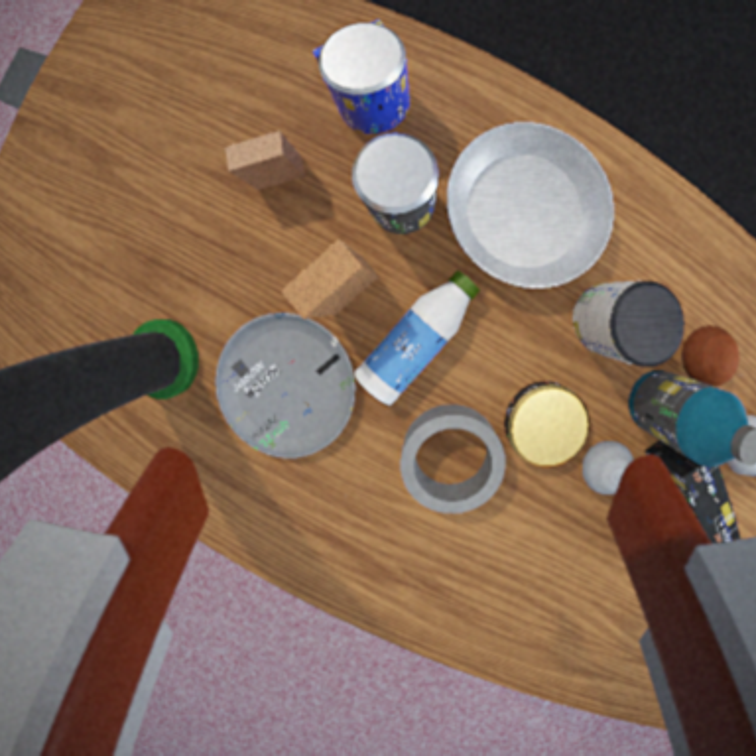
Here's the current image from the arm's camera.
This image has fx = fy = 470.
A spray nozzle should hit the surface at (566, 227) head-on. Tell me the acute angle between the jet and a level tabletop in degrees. Approx. 90 deg.
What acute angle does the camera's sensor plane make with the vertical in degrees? Approx. 79 deg.
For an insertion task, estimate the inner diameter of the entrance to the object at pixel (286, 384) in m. Approx. 0.146 meters.
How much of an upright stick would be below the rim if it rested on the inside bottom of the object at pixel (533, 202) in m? Approx. 0.036 meters.
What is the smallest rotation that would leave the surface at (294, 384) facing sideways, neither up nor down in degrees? Approx. 90 deg.
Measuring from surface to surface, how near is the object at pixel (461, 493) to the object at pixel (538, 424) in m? Approx. 0.010 meters.
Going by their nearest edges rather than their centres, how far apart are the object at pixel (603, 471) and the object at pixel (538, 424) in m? Approx. 0.013 meters.
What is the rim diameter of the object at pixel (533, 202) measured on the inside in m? Approx. 0.159 meters.
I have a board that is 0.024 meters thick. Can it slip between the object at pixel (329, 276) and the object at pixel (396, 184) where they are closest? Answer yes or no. Yes.
